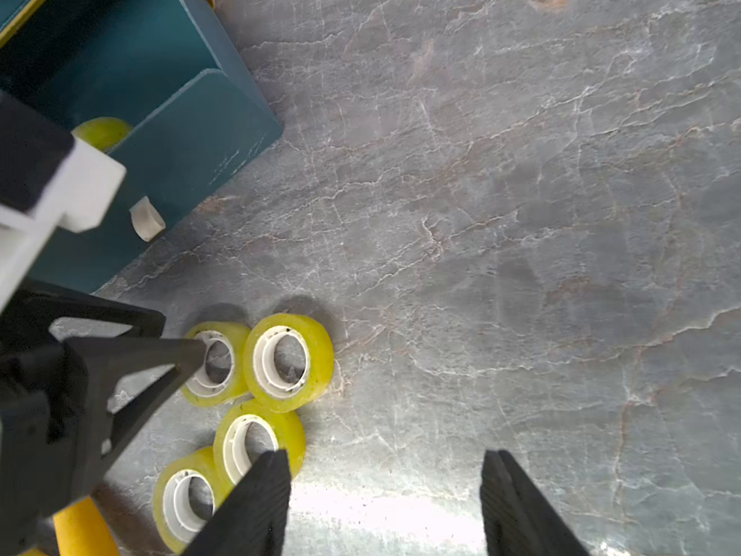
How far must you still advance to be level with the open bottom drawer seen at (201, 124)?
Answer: Around 5.8 inches to go.
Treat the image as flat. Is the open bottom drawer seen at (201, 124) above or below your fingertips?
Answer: The open bottom drawer seen at (201, 124) appears above the fingertips in the image.
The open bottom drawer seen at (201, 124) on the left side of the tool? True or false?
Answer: true
